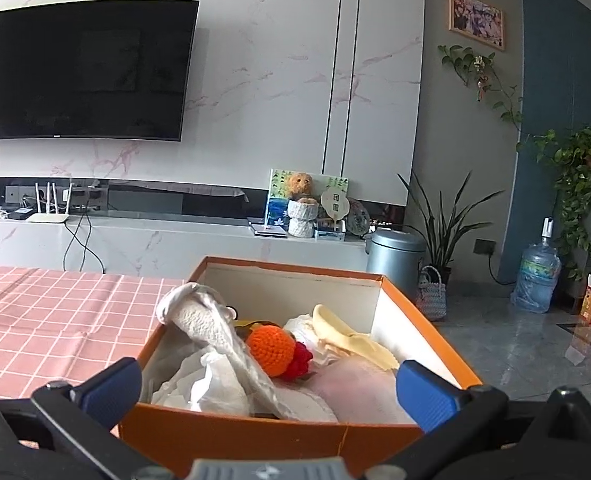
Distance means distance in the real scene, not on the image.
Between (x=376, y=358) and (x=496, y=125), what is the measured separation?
2.227 metres

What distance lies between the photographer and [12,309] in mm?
458

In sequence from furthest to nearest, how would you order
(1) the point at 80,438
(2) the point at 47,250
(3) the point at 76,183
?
(3) the point at 76,183 → (2) the point at 47,250 → (1) the point at 80,438

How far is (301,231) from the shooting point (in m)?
1.817

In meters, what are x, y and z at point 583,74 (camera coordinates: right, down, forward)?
(2.091, -1.225, 2.123)

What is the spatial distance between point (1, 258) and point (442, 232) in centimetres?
215.7

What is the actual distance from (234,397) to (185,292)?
0.071 m

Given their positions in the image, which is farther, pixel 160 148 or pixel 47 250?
pixel 160 148

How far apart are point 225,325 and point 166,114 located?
1630mm

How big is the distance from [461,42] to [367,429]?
2349mm

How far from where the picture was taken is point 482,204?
2172 millimetres

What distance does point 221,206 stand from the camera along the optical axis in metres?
1.877

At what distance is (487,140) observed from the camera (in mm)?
2086

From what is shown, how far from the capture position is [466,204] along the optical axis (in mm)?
2138

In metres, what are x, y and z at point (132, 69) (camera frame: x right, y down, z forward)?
(-0.710, -0.776, 1.555)

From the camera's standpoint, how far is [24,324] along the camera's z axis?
0.425 m

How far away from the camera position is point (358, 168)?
1.963m

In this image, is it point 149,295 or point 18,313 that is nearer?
point 18,313

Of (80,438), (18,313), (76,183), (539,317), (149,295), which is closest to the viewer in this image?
(80,438)

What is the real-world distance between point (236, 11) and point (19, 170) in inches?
52.18

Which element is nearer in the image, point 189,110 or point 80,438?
point 80,438

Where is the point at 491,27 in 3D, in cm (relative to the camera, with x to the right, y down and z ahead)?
(119.8, -130.2, 195.4)

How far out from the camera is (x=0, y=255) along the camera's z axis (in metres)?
1.441
